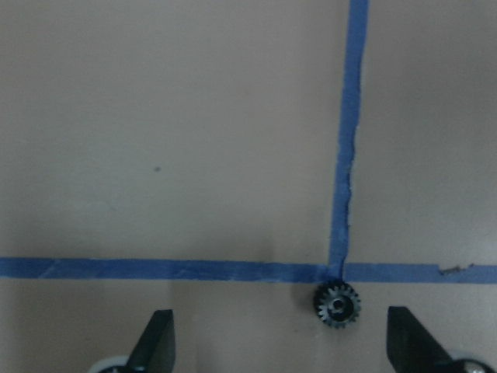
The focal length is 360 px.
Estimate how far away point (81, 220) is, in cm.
17.2
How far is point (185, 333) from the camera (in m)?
0.179
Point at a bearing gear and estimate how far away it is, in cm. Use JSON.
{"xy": [337, 302], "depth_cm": 17.9}
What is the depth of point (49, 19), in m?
0.166
